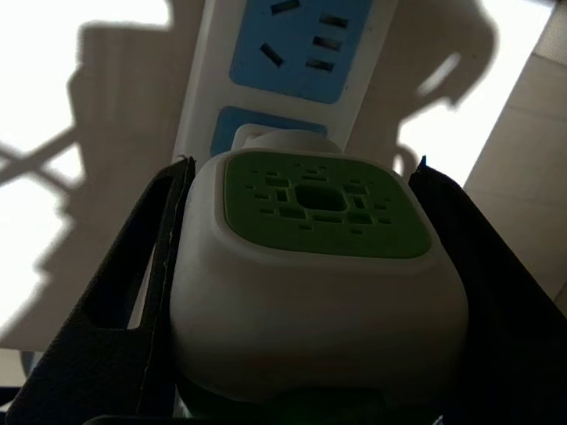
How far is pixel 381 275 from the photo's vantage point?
0.075m

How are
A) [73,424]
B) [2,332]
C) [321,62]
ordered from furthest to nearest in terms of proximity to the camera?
[2,332], [321,62], [73,424]

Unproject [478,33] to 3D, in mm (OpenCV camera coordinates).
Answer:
(71, -65, 186)

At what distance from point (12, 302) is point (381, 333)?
20.0 cm

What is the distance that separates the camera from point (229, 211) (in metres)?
0.081

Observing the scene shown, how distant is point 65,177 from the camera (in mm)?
195

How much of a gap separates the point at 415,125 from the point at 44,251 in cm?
16.0

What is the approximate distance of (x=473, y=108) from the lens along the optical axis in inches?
7.95

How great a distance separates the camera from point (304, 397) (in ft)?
0.243

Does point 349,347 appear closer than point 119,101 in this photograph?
Yes

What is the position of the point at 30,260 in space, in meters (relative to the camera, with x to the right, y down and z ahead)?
(-0.106, 0.020, 0.211)

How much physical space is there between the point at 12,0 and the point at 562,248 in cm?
115.1

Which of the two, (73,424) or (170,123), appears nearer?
(73,424)

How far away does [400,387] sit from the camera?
76mm

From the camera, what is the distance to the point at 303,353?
72 millimetres

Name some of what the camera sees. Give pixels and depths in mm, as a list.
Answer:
- power strip (299, 26): 162 mm

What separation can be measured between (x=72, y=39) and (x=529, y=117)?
0.882 meters

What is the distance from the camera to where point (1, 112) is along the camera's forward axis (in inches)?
6.98
